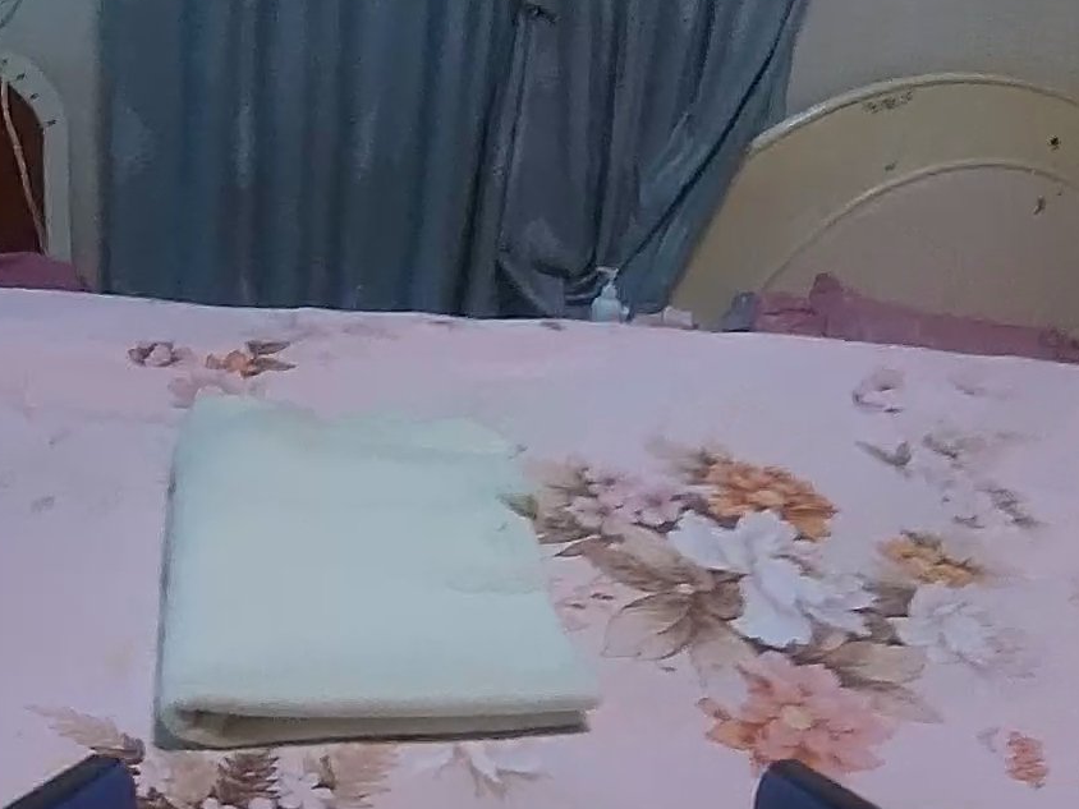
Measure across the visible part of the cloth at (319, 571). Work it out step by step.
Physical span ≈ 18.1 cm
Endpoints: (166, 571), (542, 571)
Span in the image = 542 − 166 = 376 px
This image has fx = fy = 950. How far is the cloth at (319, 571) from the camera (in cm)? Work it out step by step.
Distance = focal length × physical span / span in the image = 950 × 18.1 / 376 = 45.7 cm
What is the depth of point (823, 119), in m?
1.743
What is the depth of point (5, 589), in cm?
44.6
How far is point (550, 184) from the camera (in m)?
1.790
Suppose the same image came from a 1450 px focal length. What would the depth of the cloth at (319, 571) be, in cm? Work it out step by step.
Distance = focal length × physical span / span in the image = 1450 × 18.1 / 376 = 69.8 cm
